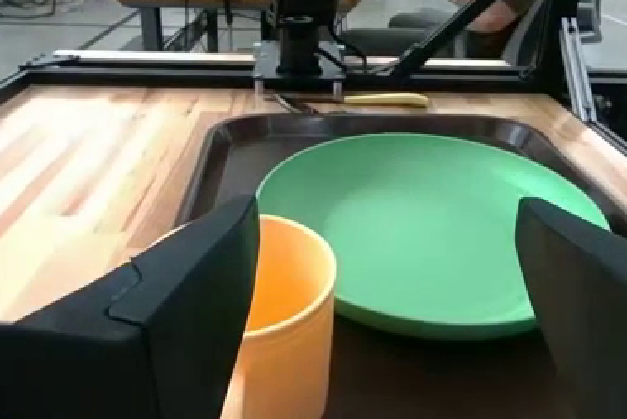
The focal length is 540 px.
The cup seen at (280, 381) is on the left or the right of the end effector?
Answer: left
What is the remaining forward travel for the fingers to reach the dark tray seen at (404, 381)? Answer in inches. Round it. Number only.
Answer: 5
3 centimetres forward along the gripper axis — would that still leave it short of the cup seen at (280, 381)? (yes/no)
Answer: Yes
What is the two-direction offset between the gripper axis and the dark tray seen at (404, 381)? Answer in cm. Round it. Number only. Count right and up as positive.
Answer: (2, -18)
